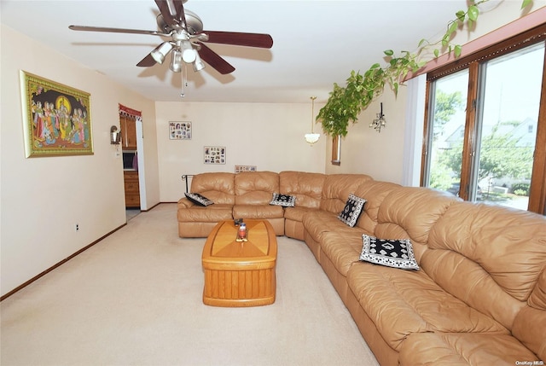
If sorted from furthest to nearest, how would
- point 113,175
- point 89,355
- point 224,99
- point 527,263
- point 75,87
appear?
point 224,99
point 113,175
point 75,87
point 89,355
point 527,263

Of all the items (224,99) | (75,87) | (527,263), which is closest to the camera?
(527,263)

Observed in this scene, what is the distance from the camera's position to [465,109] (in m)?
2.45

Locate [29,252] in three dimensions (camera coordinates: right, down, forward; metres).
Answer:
(-2.46, 0.70, 2.57)

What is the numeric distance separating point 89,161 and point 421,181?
174 inches

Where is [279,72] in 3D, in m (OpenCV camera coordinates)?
(0.09, -1.62, 3.74)

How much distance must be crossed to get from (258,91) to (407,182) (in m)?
3.18

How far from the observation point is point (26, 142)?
2.54 metres

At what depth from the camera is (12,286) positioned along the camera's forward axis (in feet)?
7.84

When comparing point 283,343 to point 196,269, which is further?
point 196,269

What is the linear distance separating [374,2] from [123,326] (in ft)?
10.4

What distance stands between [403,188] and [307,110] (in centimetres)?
399

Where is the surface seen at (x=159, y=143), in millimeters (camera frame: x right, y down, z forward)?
(-2732, -948, 6160)

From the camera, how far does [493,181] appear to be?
2209 mm

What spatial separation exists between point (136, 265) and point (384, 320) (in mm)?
2759

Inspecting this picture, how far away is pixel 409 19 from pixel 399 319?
2.39 m

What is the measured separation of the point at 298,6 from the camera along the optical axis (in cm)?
203

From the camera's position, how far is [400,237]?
2.35 m

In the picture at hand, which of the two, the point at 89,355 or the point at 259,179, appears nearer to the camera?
the point at 89,355

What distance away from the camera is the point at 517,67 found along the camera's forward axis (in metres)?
1.99

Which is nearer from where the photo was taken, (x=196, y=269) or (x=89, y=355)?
(x=89, y=355)

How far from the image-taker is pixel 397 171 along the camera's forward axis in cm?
332

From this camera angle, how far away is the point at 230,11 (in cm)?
212
